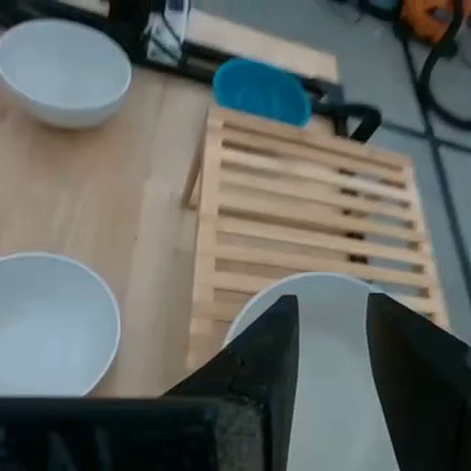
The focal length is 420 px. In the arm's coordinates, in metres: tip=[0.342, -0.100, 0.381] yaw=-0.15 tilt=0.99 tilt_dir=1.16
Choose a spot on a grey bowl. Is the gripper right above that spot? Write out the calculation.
Grey bowl: pixel (319, 332)
Going straight down, the gripper lands at: (153, 460)
Gap right in the picture ≈ 0.095 m
Gap up in the picture ≈ 0.080 m
Picture right, in the arm's axes = (cos(yaw), sin(yaw)) = (cos(-0.15), sin(-0.15)) = (0.989, -0.149)
Picture up, in the arm's axes = (-sin(yaw), cos(yaw)) = (0.149, 0.989)
Move = gap right × picture right + gap up × picture up = 0.095 × (0.989, -0.149) + 0.080 × (0.149, 0.989) = (0.106, 0.065) m
New position = tip + move = (0.342, -0.100) + (0.106, 0.065) = (0.448, -0.035) m
Distance to move = √(0.106² + 0.065²) = 0.124 m
Lined up (within 0.02 m)? 0.124 ≥ 0.02, so no
